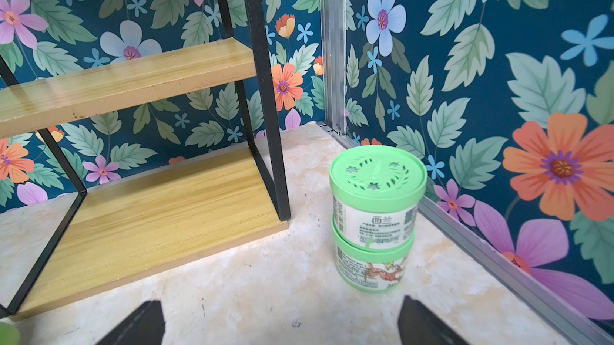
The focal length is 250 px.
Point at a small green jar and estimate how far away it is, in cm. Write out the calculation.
Location: (377, 175)
Opposite edges: (375, 145), (385, 250)
Span in the image = √((385 - 375)² + (250 - 145)²) = 105 px
Physical span ≈ 8.1 cm
Depth = focal length × physical span / span in the image = 250 × 8.1 / 105 = 19.3 cm
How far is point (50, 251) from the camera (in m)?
0.31
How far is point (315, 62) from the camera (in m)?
0.50
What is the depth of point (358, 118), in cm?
47.3
